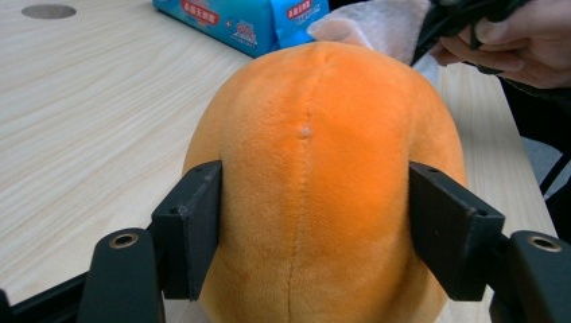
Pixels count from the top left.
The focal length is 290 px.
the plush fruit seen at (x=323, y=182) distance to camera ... 7.5 centimetres
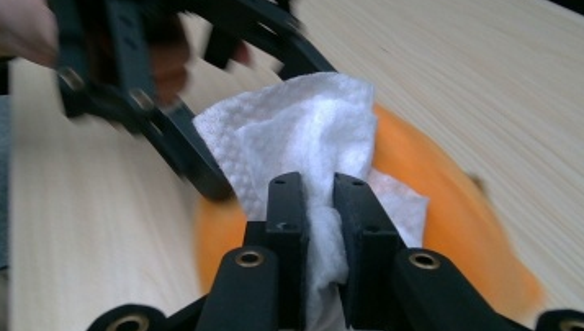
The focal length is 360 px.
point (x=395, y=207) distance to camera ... 11.4 centimetres
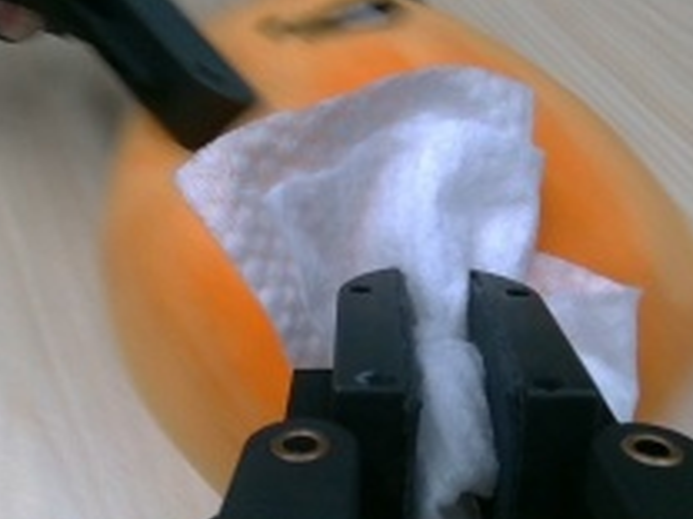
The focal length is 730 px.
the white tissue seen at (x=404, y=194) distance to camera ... 11.9 centimetres
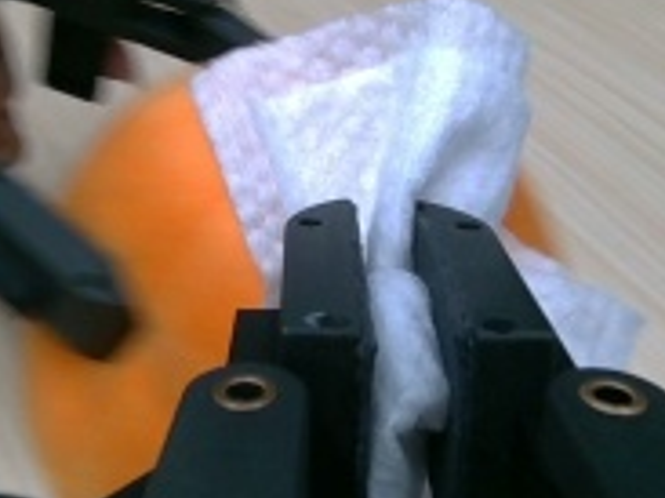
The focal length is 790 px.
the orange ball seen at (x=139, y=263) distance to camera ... 12.4 centimetres
